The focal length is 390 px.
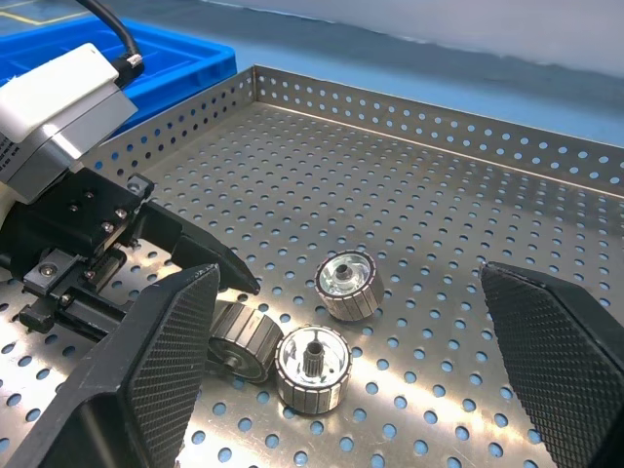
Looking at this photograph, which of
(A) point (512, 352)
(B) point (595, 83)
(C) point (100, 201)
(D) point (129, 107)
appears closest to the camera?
(A) point (512, 352)

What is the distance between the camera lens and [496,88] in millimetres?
472

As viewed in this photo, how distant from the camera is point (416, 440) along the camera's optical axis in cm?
18.7

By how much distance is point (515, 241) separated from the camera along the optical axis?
0.29 m

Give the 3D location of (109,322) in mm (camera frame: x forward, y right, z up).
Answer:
(167, -87, -38)

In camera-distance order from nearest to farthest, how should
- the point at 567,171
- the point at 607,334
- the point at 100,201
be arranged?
1. the point at 607,334
2. the point at 100,201
3. the point at 567,171

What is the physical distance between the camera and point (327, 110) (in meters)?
0.41

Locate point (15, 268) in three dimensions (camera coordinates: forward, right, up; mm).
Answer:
(161, -125, -14)

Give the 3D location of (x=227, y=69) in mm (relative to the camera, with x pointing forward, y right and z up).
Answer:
(409, -87, 177)

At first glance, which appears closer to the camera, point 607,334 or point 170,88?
point 607,334

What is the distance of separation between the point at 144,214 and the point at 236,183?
0.455 feet

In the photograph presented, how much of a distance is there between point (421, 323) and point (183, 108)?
285mm

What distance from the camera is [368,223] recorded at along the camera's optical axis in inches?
11.95

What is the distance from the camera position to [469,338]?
231 millimetres

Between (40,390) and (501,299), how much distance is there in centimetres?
22.4

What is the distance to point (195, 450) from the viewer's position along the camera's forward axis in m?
0.18

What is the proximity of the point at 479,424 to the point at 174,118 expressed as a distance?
335mm

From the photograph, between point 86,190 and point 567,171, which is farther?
point 567,171

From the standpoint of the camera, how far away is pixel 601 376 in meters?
0.06

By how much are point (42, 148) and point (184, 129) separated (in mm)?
271

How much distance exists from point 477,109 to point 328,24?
13.30 inches

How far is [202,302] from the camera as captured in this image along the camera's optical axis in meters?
0.09

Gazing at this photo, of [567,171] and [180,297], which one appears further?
[567,171]
